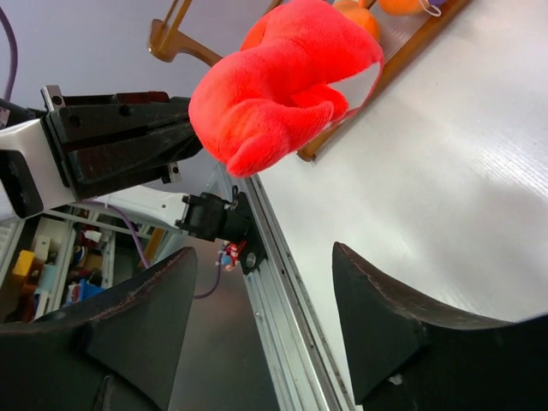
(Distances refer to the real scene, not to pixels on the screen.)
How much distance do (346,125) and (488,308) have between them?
0.346 m

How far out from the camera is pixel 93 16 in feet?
2.114

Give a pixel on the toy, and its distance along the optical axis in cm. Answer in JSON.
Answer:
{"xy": [282, 86], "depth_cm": 18.2}

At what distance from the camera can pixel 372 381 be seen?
0.089m

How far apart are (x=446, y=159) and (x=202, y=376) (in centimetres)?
60.8

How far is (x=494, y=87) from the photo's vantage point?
0.382 metres

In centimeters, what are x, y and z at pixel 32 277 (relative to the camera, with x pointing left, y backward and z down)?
(152.6, -209.6, 43.8)

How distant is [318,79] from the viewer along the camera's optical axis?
0.639 feet

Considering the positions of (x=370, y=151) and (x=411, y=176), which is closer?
(x=411, y=176)

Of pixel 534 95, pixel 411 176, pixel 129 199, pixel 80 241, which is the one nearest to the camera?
pixel 534 95

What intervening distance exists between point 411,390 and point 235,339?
61.6 centimetres

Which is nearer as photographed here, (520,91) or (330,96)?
(330,96)

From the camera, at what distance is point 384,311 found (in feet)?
0.257

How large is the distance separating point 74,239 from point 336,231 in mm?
2430

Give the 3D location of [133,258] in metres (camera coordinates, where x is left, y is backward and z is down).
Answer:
(1.143, -2.705, 0.403)

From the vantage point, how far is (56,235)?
2.383 meters

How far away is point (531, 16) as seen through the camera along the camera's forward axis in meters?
0.372

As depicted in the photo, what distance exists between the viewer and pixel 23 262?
6.843 ft
